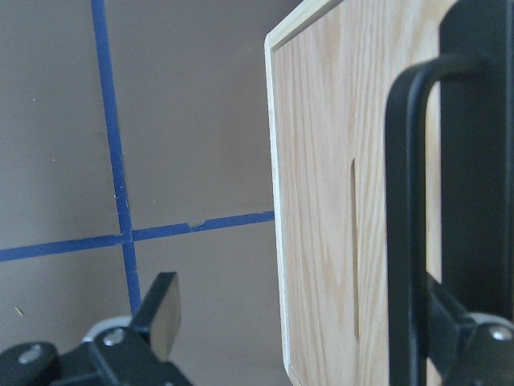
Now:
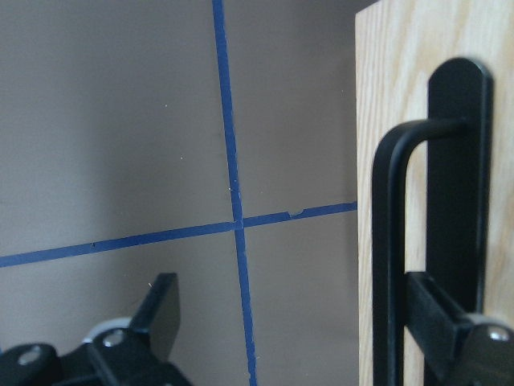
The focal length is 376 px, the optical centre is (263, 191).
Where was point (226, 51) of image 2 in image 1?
[108, 41]
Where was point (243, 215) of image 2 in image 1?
[133, 227]
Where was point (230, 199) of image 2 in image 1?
[116, 208]
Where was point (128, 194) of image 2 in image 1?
out of view
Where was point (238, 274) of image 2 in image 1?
[128, 296]
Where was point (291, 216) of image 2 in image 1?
[191, 228]
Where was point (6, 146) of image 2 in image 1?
out of view
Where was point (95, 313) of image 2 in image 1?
out of view
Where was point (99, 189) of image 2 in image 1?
out of view
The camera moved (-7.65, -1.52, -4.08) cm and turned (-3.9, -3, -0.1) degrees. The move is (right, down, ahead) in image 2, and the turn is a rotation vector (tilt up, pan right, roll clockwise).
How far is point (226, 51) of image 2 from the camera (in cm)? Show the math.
Same point in image 1: (108, 41)
Lens distortion: small
Without the rotation = (108, 41) rotated by (3.9, 3, 0.1) degrees = (127, 14)
Parallax in x = 127 - 226 = -99 px
Pixels from centre = 127 - 263 = -136 px
Depth = (focal length × move right - pixels from centre × move ahead) / parallax = (376 × (-7.65) - (-136) × (-4.08)) / (-99) = (-2876.4 - 554.88) / (-99) = -3431.28 / (-99) = 34.7 cm
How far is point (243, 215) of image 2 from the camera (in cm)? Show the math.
Same point in image 1: (133, 227)
Lens distortion: small
Without the rotation = (133, 227) rotated by (3.9, 3, 0.1) degrees = (155, 201)
Parallax in x = 155 - 243 = -88 px
Pixels from centre = 155 - 263 = -108 px
Depth = (focal length × move right - pixels from centre × move ahead) / parallax = (376 × (-7.65) - (-108) × (-4.08)) / (-88) = (-2876.4 - 440.64) / (-88) = -3317.04 / (-88) = 37.7 cm
